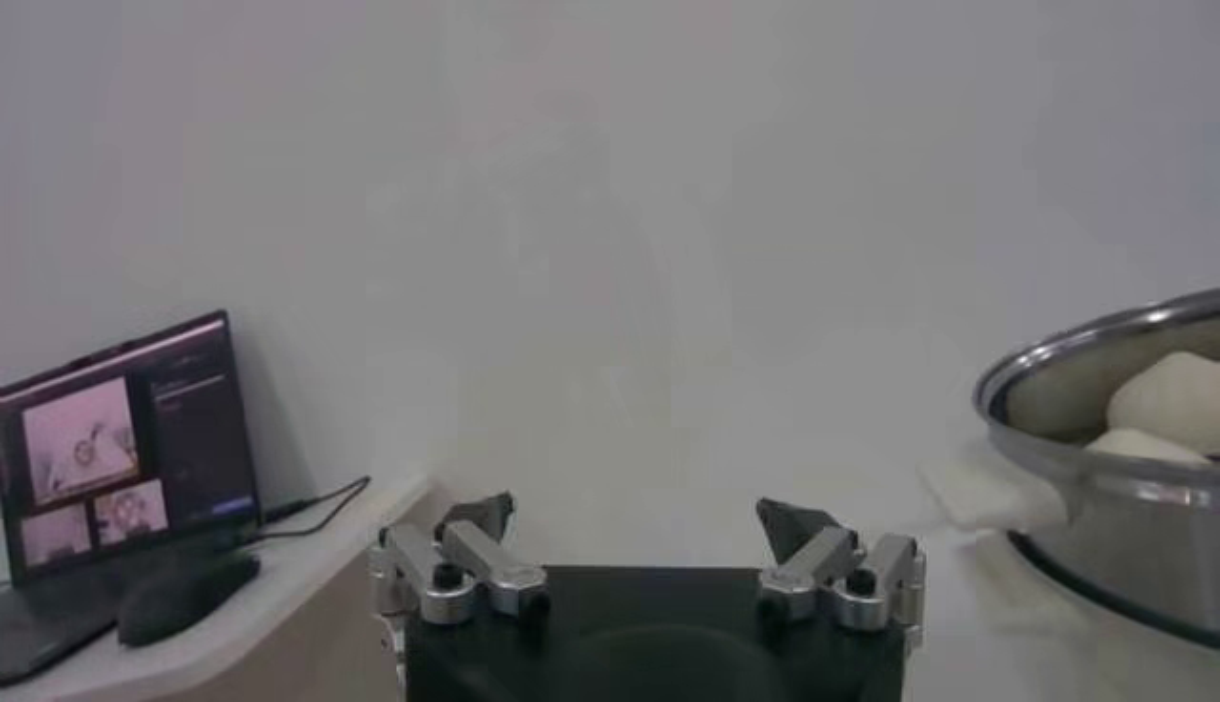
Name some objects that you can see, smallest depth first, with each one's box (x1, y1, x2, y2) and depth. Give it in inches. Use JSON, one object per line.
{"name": "stainless steel pot", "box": [974, 288, 1220, 647], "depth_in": 9.7}
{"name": "black computer mouse", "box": [118, 553, 259, 647], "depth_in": 17.3}
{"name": "black laptop", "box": [0, 313, 259, 685], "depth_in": 28.1}

